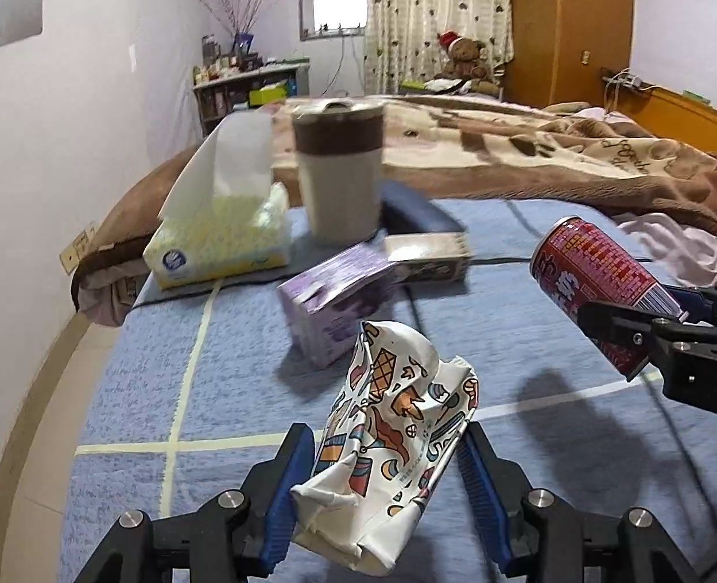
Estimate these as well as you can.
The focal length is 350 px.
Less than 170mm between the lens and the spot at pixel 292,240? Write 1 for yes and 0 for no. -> 0
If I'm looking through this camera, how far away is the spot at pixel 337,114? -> Approximately 266mm.
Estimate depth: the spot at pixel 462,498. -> Approximately 148mm.
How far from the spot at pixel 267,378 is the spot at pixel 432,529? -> Approximately 136mm.
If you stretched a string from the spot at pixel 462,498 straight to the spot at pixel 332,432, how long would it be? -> Approximately 97mm.
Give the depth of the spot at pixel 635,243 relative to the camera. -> Approximately 341mm.
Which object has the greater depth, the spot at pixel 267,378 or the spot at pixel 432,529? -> The spot at pixel 267,378.
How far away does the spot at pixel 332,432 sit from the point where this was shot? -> Approximately 100mm.
